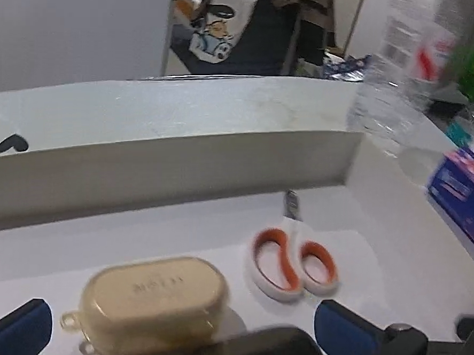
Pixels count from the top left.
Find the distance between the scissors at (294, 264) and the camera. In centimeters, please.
24.7 cm
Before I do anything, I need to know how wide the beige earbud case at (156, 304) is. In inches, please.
1.7 in
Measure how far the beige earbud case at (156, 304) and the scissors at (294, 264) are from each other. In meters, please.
0.109 m
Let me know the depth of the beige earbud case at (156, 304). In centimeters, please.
17.7 cm
